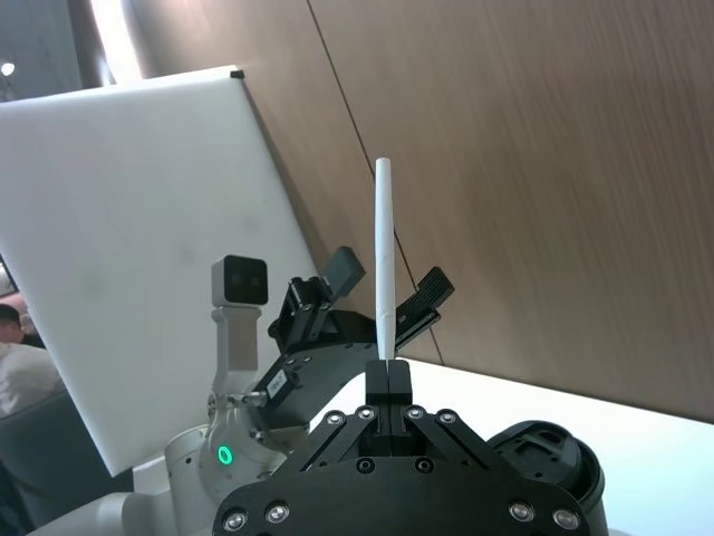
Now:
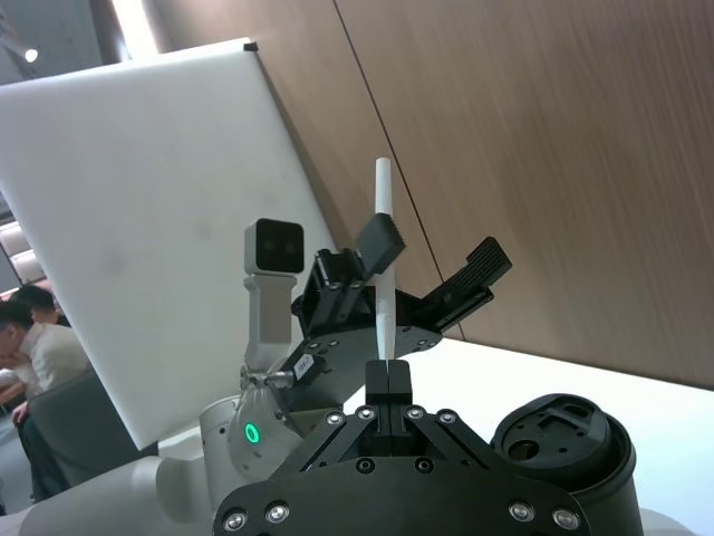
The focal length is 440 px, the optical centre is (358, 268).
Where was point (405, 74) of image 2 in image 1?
[388, 108]
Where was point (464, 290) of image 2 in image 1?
moved
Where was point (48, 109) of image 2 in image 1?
[31, 130]
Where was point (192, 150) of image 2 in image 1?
[176, 172]
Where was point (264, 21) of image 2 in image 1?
[252, 50]
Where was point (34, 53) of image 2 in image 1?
[10, 66]
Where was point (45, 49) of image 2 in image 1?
[21, 63]
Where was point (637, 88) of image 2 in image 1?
[602, 135]
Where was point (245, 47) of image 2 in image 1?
[232, 74]
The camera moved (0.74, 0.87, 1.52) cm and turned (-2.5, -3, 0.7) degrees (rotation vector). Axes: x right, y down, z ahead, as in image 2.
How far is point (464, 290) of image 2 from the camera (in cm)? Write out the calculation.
In image 1: it moved, so can't triangulate
Estimated depth ≈ 23.5 cm
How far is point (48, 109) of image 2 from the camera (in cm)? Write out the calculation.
In image 1: (31, 130)
Lens distortion: small
Corrected for the turn = (31, 130) rotated by (2.5, 3, -0.7) degrees = (59, 118)
Shift in x = 59 - 48 = 11 px
Pixels from centre = 59 - 358 = -299 px
Depth = (focal length · move right - pixels from centre · move ahead) / shift = (440 · 0.74 - (-299) · 1.52) / 11 = (325.6 - (-454.48)) / 11 = 780.08 / 11 = 70.9 cm
